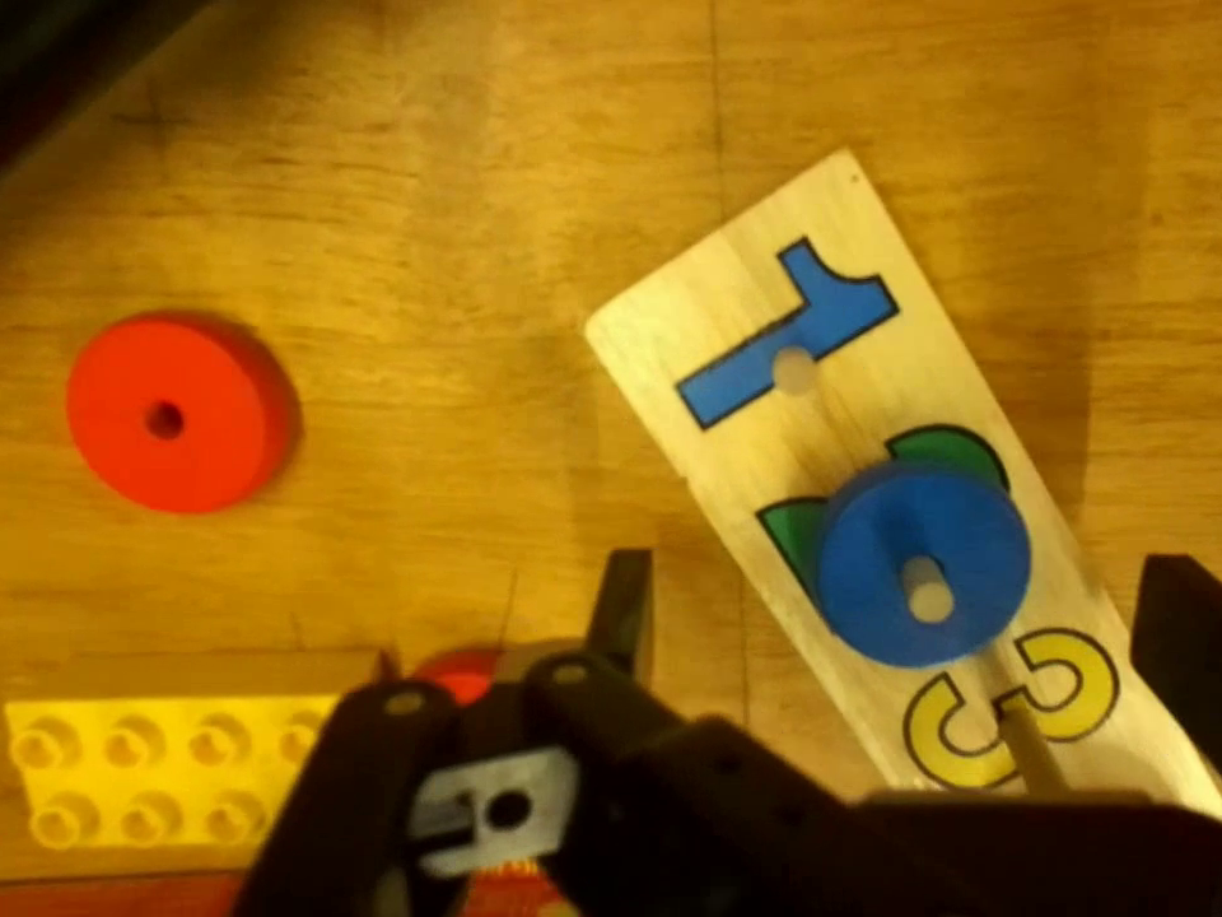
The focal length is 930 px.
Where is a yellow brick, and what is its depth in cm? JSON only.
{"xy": [181, 778], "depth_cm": 17.2}
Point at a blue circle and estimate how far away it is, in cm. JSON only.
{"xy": [861, 549], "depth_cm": 15.4}
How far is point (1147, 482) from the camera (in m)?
0.17
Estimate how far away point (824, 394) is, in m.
0.16
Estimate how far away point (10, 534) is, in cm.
18.1
